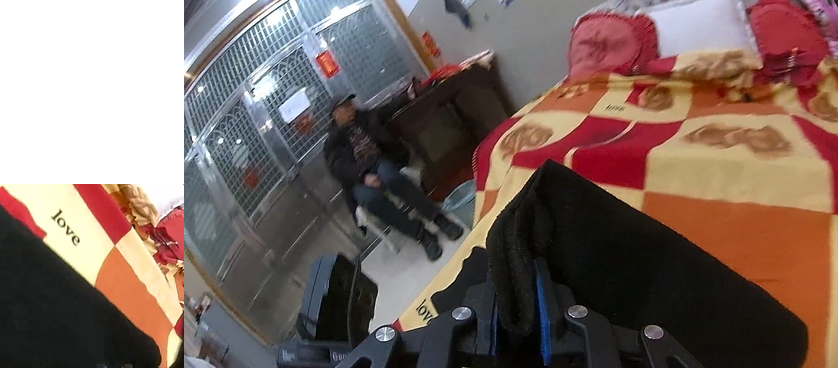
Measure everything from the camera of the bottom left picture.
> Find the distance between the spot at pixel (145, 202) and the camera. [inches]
It's roughly 29.0 in from the lens.
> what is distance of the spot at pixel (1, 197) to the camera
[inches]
Its depth is about 7.5 in.
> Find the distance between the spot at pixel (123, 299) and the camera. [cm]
The spot at pixel (123, 299) sits about 30.6 cm away.
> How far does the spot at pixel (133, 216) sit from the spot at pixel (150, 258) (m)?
Roughly 0.467 m.
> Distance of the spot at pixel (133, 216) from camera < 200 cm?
yes
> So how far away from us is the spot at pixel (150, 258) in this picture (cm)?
That's 36.1 cm.
